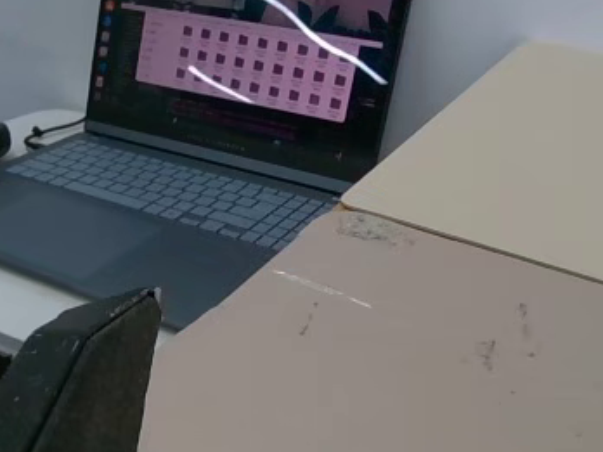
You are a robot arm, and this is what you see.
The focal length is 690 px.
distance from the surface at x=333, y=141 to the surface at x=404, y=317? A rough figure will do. 44 cm.
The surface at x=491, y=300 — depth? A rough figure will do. 24 cm.
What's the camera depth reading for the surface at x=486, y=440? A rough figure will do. 18 cm.
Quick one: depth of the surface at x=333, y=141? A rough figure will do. 65 cm.
